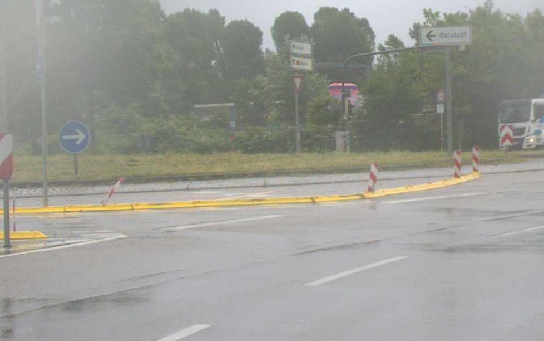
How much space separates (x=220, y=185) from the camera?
33236 mm

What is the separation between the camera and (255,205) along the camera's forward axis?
2809 cm

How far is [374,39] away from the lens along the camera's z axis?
45576 mm

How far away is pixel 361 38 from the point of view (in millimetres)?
45681

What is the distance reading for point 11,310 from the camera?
21.1 meters

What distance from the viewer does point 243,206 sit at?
28.1 metres

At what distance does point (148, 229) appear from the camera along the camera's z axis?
23.2 metres
